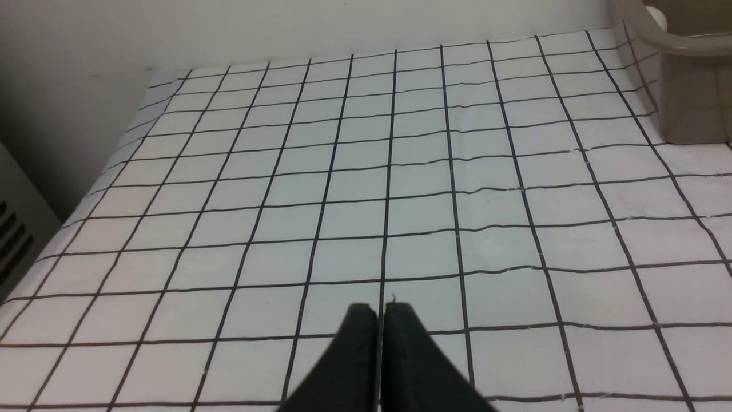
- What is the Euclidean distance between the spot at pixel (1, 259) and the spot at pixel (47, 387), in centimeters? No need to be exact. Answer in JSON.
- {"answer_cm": 37}
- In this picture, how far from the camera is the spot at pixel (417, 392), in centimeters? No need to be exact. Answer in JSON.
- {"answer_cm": 8}
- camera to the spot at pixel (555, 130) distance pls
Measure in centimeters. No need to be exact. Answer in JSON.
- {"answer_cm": 41}
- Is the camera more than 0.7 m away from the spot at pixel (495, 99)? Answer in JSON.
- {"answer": false}
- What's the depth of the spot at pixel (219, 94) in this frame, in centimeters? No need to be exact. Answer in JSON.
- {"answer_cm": 54}
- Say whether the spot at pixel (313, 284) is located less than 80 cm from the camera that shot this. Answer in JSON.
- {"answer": true}
